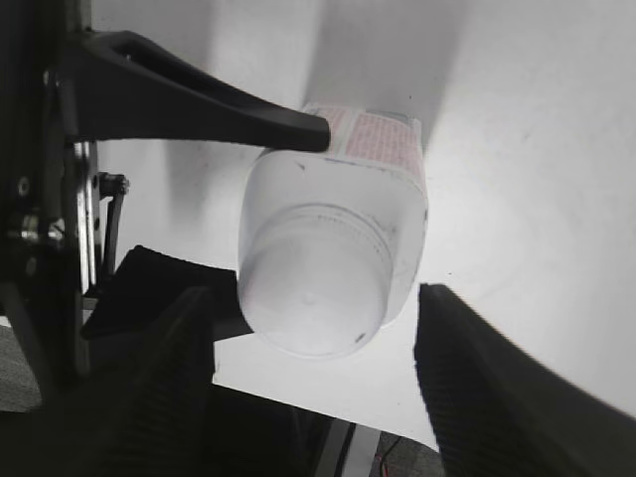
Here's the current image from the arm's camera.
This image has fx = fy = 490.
Current distance from fingertips to the cap near <313, 299>? Use a full sentence. The cap near <313, 299> is located 0.6 centimeters from the end effector's fingertips.
